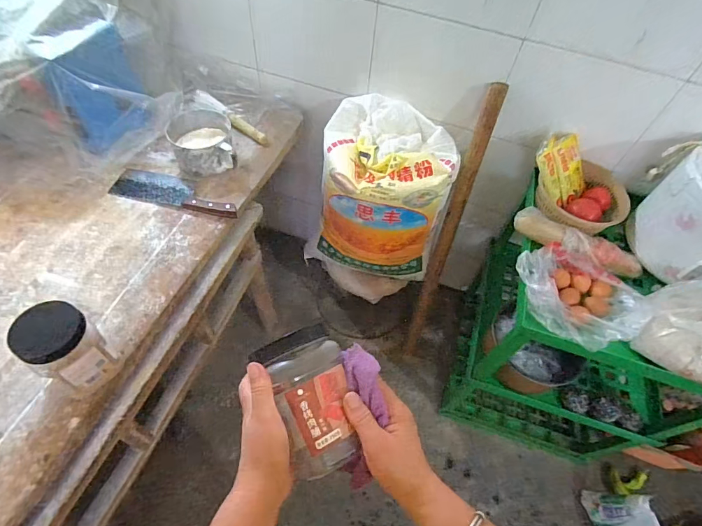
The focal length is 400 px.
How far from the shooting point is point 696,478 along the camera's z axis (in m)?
1.203

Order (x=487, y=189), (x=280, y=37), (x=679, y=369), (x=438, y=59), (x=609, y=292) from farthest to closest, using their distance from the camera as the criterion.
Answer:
(x=487, y=189)
(x=280, y=37)
(x=438, y=59)
(x=609, y=292)
(x=679, y=369)

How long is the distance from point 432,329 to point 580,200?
27.28 inches

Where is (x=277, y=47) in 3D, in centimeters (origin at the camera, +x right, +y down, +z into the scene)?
(-20.5, -60.6, 113.1)

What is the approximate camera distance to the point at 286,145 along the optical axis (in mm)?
1039

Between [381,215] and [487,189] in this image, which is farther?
[487,189]

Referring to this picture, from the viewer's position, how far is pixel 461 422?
1391mm

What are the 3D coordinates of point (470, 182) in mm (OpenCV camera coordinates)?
(315, -212, 1058)

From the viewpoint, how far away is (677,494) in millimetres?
1210

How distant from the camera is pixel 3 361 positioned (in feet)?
2.284

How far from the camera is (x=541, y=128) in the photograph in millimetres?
1036

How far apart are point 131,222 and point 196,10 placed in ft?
1.942

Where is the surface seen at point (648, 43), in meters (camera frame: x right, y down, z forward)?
(0.580, -0.428, 0.786)

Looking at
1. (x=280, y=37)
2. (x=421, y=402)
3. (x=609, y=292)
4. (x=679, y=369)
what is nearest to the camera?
(x=679, y=369)

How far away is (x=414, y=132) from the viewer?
107.4cm

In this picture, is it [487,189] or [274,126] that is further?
[487,189]

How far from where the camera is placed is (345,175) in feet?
3.298

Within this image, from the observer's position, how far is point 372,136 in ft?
3.486

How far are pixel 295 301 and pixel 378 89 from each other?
856 mm

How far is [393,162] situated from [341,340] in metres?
0.841

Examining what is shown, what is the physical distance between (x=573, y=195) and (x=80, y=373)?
3.558 ft

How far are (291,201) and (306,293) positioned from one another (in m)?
0.379

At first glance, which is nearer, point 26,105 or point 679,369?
point 679,369
